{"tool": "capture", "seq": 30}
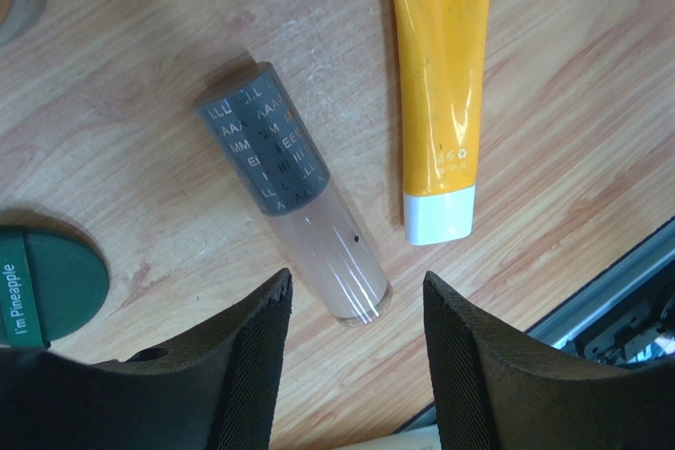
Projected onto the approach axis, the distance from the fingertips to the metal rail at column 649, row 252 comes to 105 mm.
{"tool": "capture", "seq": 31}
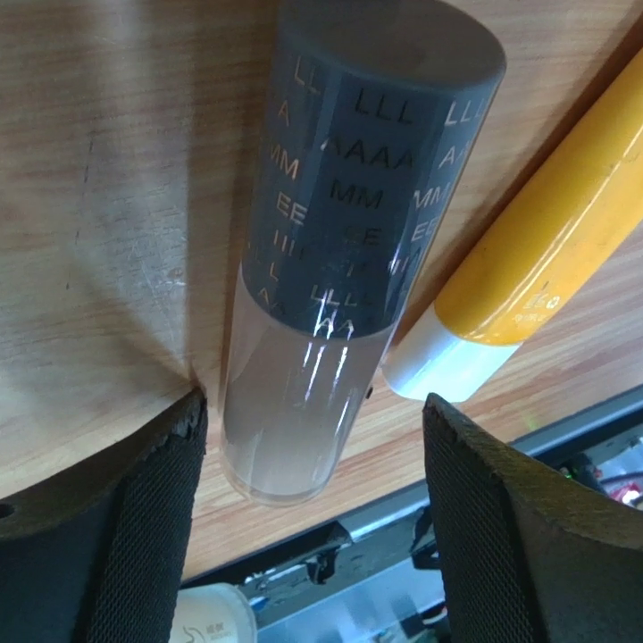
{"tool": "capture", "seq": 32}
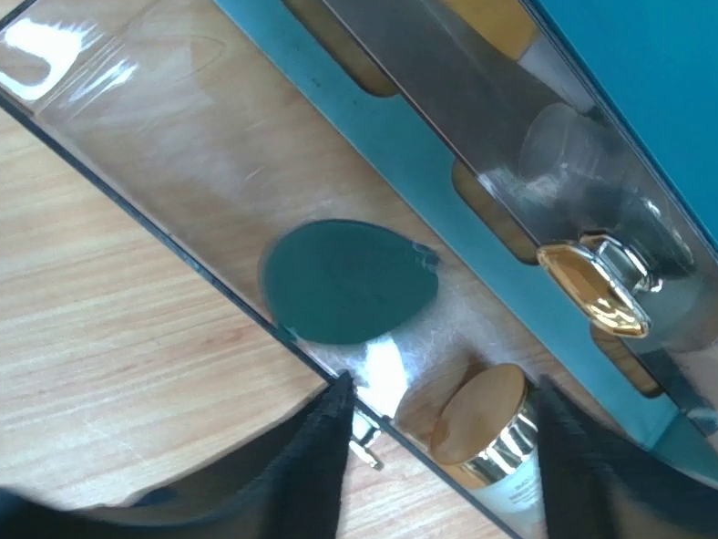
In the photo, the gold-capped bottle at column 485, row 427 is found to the right of the gripper.
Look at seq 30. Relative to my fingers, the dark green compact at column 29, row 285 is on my left.
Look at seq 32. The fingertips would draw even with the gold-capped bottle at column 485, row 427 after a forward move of 41 mm.
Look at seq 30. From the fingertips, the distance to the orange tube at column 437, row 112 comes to 76 mm.
